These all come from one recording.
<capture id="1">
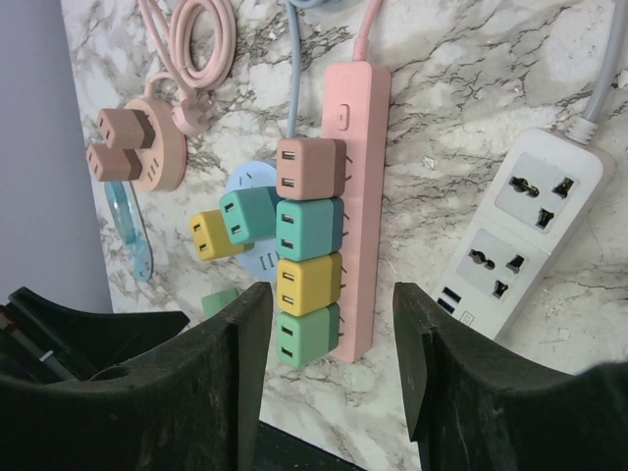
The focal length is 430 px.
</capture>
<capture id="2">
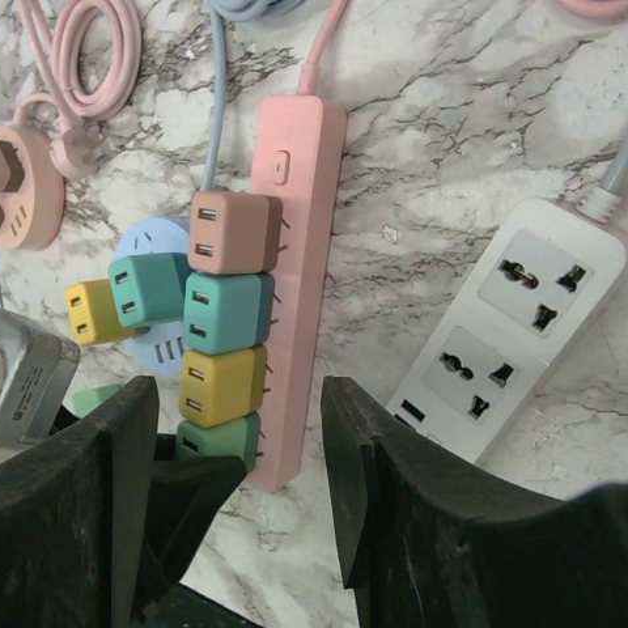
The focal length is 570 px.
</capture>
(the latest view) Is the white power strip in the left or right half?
Right.
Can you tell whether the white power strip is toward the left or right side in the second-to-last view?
Right.
